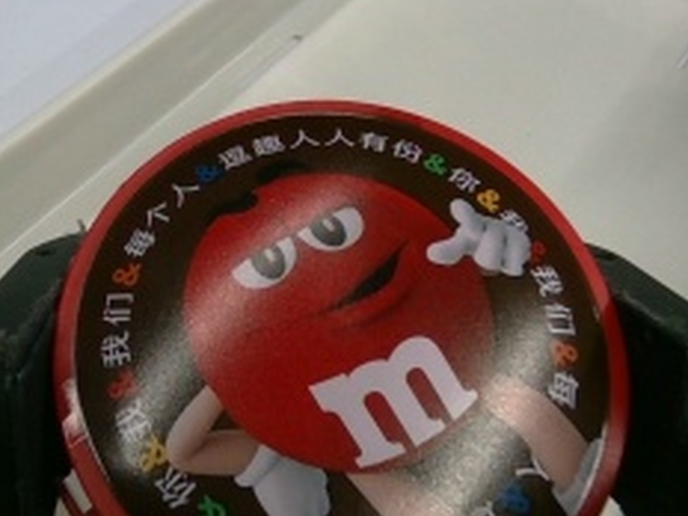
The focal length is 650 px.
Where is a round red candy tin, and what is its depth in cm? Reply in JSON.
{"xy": [342, 387], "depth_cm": 7.2}
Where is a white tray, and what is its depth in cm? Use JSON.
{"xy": [606, 19], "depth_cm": 25.9}
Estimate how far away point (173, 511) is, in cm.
6.6
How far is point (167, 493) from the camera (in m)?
0.067
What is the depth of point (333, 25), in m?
0.257
